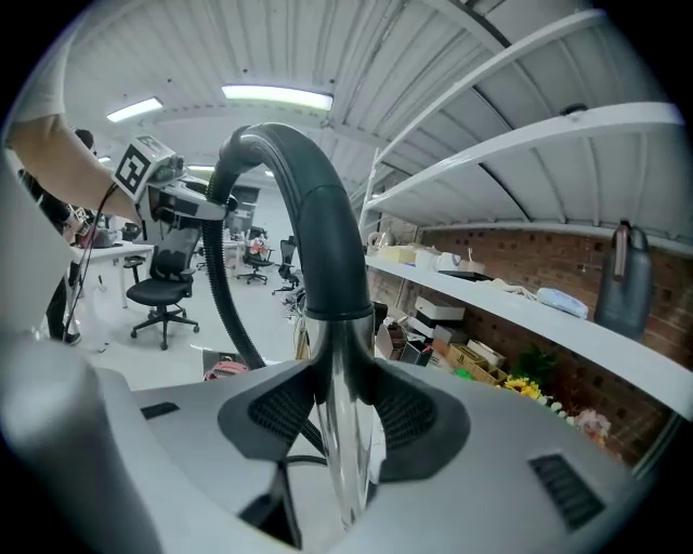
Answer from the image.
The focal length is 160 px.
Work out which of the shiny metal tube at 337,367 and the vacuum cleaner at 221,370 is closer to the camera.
The shiny metal tube.
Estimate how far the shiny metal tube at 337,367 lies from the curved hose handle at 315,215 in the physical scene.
0.09 meters.
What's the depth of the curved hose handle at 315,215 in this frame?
0.09 meters.
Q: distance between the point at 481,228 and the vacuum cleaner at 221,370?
1.68 meters.
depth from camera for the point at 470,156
0.36 meters.
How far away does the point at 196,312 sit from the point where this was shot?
1.59 meters.
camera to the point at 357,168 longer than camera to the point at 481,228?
Yes.
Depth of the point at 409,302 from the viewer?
1.55 meters.
